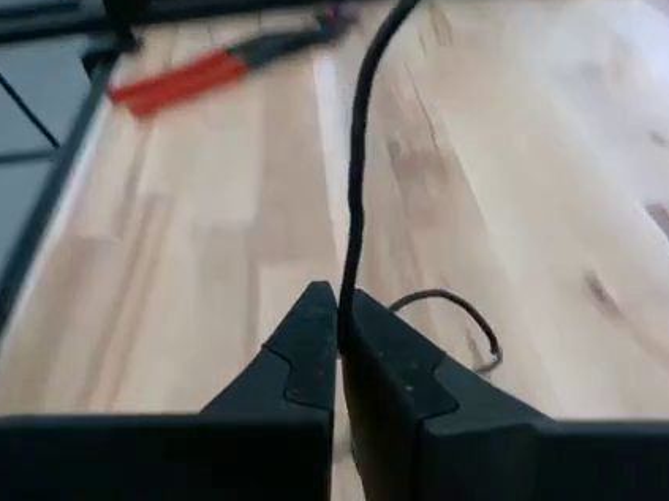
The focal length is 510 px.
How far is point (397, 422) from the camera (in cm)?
6.6
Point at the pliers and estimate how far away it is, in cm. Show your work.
Pixel: (222, 65)
Endpoints: (125, 103), (353, 17)
Size in the image = sqrt((353 - 125)**2 + (103 - 17)**2) = 244 px
Actual size ~ 22.5 cm
Depth = focal length * actual size / size in the image = 510 * 22.5 / 244 = 47.0 cm
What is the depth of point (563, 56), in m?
0.410
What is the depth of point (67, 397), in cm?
24.5
